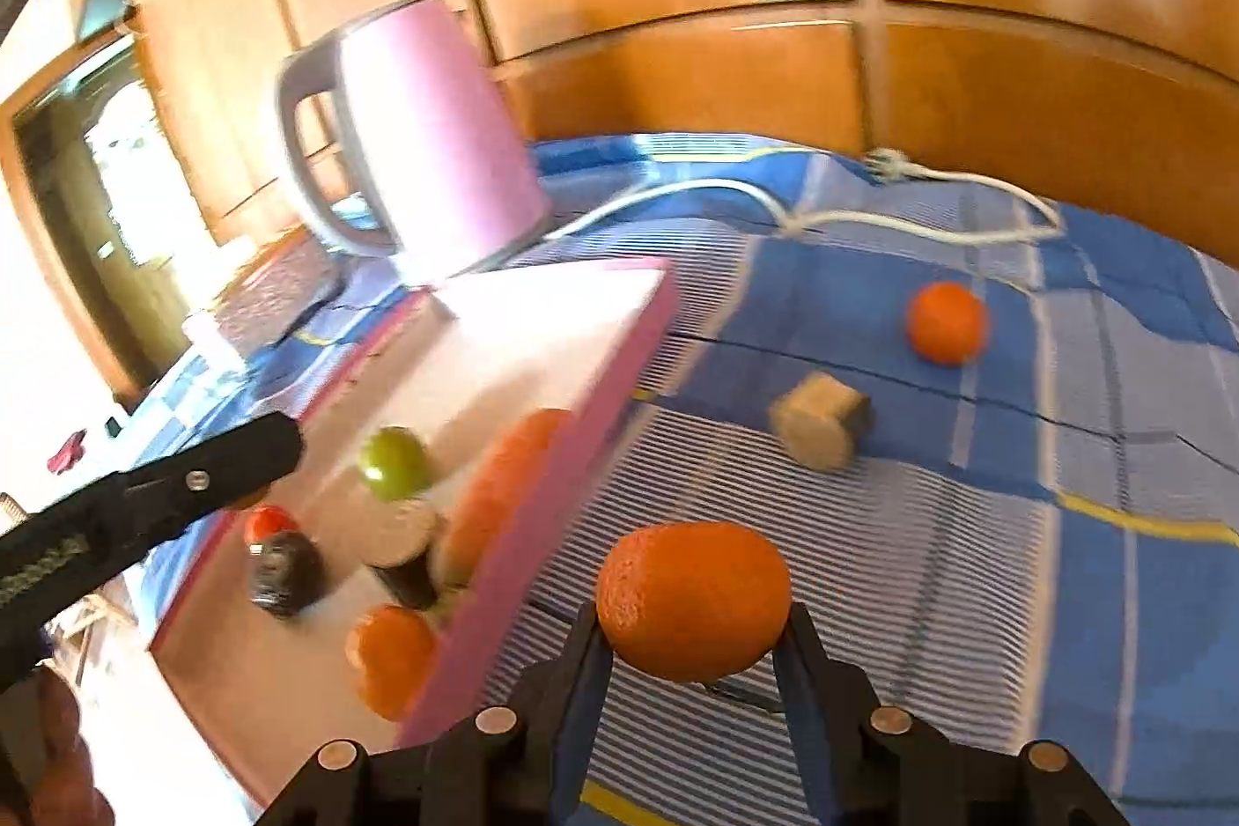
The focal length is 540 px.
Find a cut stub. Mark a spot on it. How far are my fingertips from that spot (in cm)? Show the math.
Where the fingertips would meet: pixel (695, 621), depth: about 12.9 cm
Cut stub: pixel (822, 420), depth: about 18.6 cm
Ahead = object depth - fingertip depth = 18.6 - 12.9 = 5.7 cm
Right of the fingertips: about 4.5 cm
Down from the fingertips: about -5.5 cm
Straight-line distance = sqrt(ahead^2 + right^2 + down^2) = sqrt(5.7^2 + 4.5^2 + (-5.5)^2) = 9.1 cm
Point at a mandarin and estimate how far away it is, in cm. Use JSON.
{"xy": [694, 599], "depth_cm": 9.8}
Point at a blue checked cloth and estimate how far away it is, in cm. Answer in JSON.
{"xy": [1143, 606], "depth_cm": 13.7}
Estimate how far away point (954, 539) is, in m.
0.173
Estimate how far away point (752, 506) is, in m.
0.197
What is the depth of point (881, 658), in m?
0.150
